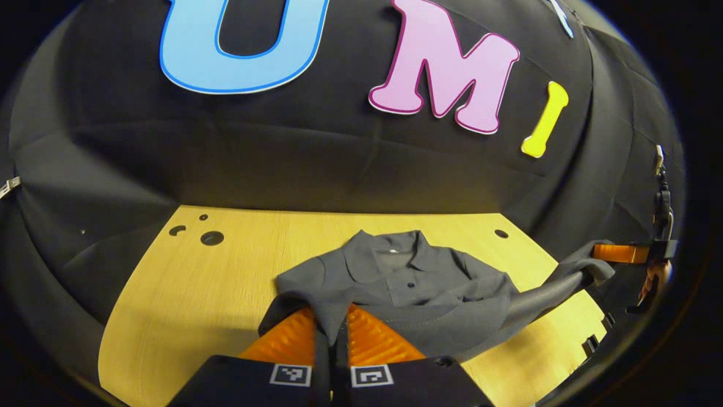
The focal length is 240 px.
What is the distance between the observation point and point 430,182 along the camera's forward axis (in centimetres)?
60.0

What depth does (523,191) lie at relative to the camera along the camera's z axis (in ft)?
2.403

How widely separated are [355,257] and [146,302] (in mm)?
434

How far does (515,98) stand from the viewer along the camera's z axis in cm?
46.1

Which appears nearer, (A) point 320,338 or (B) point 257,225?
(A) point 320,338

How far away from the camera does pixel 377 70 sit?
14.45 inches

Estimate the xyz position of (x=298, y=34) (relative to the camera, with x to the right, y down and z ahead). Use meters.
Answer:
(-0.093, -0.318, 0.282)

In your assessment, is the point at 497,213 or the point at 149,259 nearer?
the point at 149,259

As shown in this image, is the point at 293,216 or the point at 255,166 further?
the point at 293,216

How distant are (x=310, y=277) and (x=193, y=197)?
37.6 cm

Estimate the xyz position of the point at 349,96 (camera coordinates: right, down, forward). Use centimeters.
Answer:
(-1.8, -22.3, 39.2)

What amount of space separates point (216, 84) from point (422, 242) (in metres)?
0.578

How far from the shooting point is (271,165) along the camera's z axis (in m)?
0.465

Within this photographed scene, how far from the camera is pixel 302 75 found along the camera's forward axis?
0.338 meters

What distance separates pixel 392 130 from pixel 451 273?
1.271 ft

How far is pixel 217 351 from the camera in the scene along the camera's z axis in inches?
8.97

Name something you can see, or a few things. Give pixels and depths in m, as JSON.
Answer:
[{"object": "collar", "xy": [389, 253], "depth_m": 0.524}, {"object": "yellow wooden table", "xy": [194, 282], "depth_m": 0.326}, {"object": "grey garment", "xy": [411, 289], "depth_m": 0.432}]

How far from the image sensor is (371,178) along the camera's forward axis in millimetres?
554
